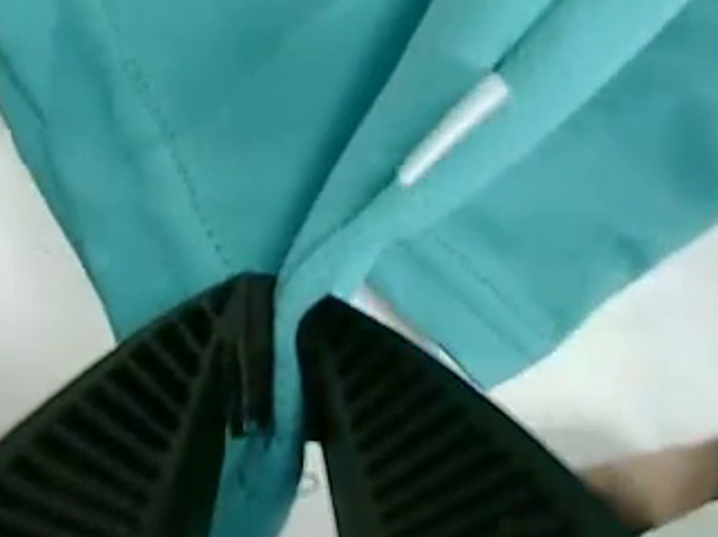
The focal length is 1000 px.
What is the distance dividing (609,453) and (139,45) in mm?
157

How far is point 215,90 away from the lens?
0.19 m

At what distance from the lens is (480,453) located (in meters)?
0.10

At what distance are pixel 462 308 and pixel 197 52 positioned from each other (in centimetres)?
8.4

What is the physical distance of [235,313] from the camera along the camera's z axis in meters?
0.12

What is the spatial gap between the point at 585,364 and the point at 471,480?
6.25 inches

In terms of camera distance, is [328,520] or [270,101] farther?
[328,520]

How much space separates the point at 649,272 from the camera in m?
0.24

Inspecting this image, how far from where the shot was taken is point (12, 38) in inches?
7.37

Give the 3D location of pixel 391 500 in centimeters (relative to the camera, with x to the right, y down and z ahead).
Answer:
(0.3, 2.1, 9.5)

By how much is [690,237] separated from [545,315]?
3.6 centimetres

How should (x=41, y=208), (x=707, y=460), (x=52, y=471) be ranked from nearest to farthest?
1. (x=52, y=471)
2. (x=41, y=208)
3. (x=707, y=460)

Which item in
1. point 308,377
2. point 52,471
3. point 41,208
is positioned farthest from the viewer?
point 41,208

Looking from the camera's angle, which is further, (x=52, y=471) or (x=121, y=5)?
(x=121, y=5)

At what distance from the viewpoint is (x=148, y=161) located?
19.4 cm

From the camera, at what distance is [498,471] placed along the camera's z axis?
9.7 centimetres

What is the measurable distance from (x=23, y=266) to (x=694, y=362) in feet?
0.53

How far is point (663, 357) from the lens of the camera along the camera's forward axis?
0.25 m

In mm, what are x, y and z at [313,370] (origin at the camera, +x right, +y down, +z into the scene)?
(-5, 12, 119)

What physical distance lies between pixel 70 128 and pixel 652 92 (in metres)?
0.12

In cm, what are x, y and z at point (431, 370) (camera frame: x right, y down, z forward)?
(0.8, 1.1, 11.1)

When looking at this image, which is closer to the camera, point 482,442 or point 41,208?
point 482,442

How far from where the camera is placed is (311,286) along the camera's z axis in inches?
5.07
